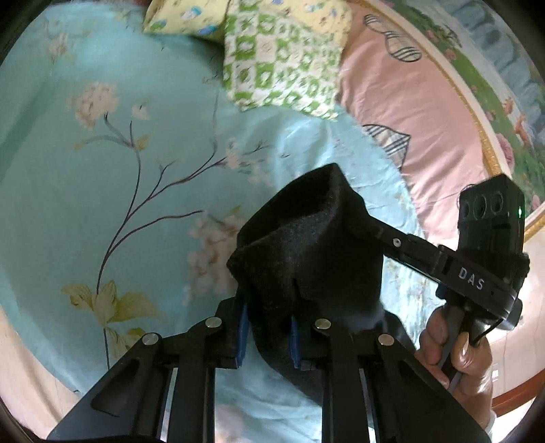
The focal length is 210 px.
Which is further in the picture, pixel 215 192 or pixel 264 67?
pixel 264 67

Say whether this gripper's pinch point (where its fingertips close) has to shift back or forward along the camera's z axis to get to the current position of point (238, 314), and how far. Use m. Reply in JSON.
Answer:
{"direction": "back", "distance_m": 0.045}

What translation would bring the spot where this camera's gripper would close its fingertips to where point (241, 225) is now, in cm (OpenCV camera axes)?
(-2.2, -3.7, 4.4)

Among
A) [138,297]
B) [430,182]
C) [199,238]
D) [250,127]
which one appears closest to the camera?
[138,297]

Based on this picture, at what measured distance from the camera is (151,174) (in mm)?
139

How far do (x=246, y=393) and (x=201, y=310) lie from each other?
0.069m

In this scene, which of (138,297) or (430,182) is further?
(430,182)

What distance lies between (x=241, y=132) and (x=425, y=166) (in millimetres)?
546

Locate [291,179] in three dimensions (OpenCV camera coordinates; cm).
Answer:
(2.9, -6.1, 25.7)

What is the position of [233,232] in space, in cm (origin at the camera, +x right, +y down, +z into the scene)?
(-2.8, 0.4, 16.6)

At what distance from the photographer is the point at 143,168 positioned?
0.137 meters

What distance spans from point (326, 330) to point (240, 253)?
49 mm

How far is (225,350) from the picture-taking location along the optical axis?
0.067m

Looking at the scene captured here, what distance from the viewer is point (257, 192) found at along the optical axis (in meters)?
0.204

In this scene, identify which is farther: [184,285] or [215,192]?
[215,192]

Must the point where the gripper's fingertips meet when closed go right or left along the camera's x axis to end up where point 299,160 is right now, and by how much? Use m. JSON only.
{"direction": "right", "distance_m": 0.046}

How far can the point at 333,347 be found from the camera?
0.062 m

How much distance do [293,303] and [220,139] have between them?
18.5cm

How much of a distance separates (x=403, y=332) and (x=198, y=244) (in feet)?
0.944

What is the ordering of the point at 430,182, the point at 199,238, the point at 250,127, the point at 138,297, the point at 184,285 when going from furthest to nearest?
the point at 430,182
the point at 250,127
the point at 199,238
the point at 184,285
the point at 138,297

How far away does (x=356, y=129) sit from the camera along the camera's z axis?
488 mm

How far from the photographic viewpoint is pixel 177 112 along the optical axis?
0.182 metres

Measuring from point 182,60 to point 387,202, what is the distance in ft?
1.723

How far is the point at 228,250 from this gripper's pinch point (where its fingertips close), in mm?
43

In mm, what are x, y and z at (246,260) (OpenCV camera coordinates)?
(-10, 15, 92)

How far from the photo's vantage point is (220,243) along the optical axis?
0.508ft

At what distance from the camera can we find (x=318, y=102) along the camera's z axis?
395mm
